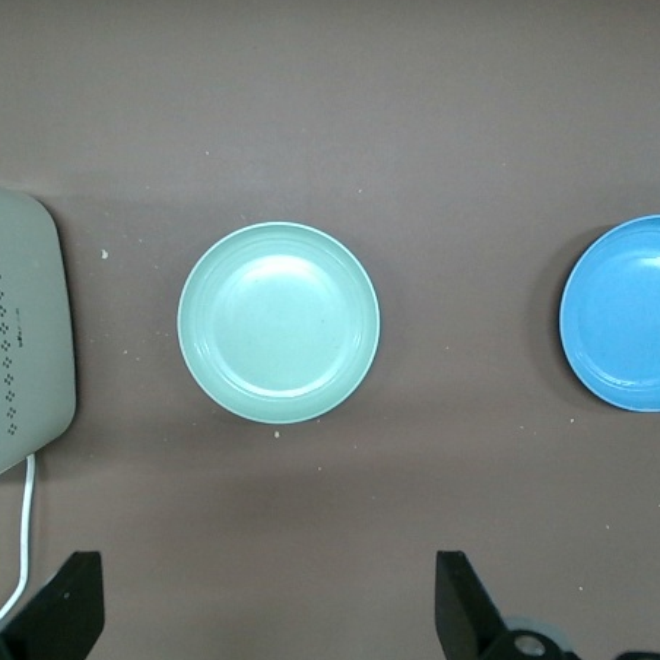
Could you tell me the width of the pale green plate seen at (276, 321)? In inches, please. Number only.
7.8

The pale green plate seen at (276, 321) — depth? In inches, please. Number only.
22.5

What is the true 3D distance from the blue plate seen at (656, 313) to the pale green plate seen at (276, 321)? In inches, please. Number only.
15.2

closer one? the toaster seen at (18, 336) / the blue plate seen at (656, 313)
toaster

